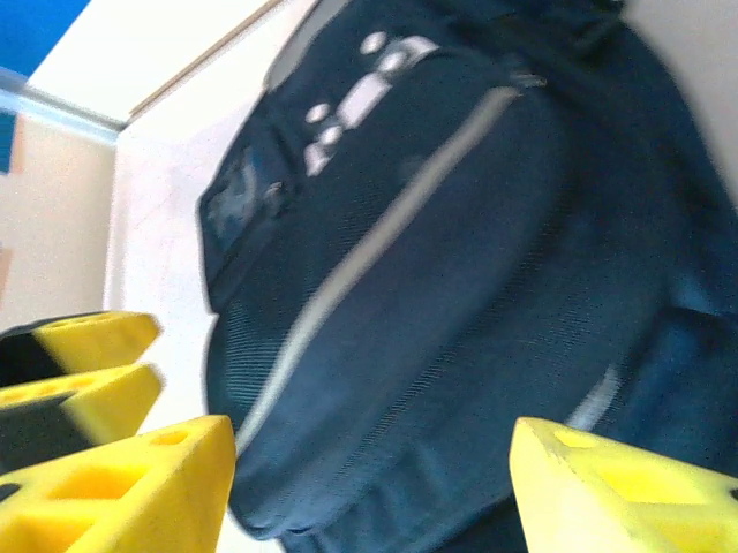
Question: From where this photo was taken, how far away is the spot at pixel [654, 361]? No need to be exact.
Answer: 17 cm

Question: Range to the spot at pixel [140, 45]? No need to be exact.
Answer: 61 cm

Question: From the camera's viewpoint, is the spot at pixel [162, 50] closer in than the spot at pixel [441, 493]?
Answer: no

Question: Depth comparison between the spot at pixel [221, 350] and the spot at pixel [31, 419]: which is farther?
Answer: the spot at pixel [221, 350]

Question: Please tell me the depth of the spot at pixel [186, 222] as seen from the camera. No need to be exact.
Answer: 58 cm

